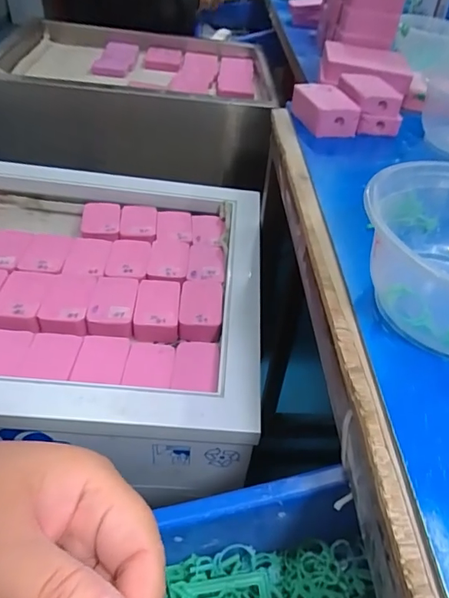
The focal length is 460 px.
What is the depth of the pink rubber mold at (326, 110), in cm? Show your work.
Edge pixels: (290, 109), (360, 109)
Real span ~ 7.2 cm
Apparent span = 360 - 290 = 70 px
Depth = focal length * real span / apparent span = 460 * 7.2 / 70 = 47.3 cm
